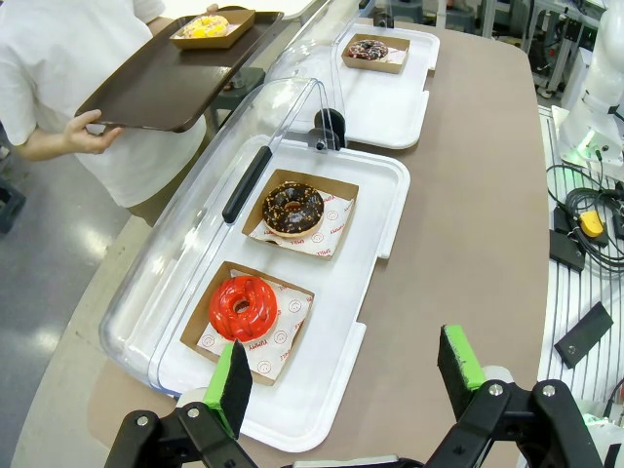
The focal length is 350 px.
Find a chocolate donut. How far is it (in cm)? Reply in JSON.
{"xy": [293, 207], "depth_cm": 52.5}
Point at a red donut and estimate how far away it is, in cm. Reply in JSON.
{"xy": [235, 322], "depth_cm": 43.1}
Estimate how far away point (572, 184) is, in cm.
69.6
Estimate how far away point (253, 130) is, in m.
0.39
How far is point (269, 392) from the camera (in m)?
0.41
